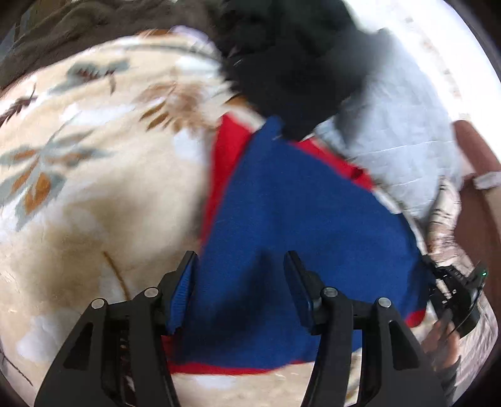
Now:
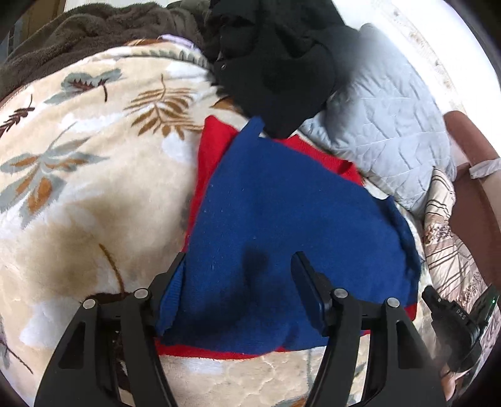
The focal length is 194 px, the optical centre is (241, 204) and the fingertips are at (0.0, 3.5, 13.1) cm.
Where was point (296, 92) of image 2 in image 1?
[313, 93]
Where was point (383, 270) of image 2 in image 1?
[389, 278]
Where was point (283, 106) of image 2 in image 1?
[300, 107]
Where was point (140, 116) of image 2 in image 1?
[149, 110]
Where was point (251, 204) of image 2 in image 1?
[267, 206]
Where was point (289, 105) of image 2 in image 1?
[306, 107]
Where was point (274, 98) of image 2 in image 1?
[291, 98]
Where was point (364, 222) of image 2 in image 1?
[373, 229]
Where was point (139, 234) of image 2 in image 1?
[146, 241]
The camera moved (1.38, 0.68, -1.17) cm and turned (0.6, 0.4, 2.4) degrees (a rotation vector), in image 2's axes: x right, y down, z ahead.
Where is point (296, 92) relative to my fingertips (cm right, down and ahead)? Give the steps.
Match in image 1: (313, 93)
Lens distortion: too large to triangulate
Depth ≈ 25.8 cm
Right of the camera ≈ 8.6 cm
Down from the camera ≈ -17.7 cm
Offset = (right, down, depth) - fingertips = (8.6, -17.7, 25.8) - (0.0, 3.5, 13.1) = (8.6, -21.2, 12.7) cm
If I closed now, would that point be between the fingertips? no
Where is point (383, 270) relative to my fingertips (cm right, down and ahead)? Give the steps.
Match in image 1: (389, 278)
Lens distortion: too large to triangulate
Depth ≈ 18.6 cm
Right of the camera ≈ 18.0 cm
Down from the camera ≈ 8.3 cm
Offset = (right, down, depth) - fingertips = (18.0, 8.3, 18.6) - (0.0, 3.5, 13.1) = (18.0, 4.8, 5.5) cm
If I closed now, would that point be between the fingertips? no
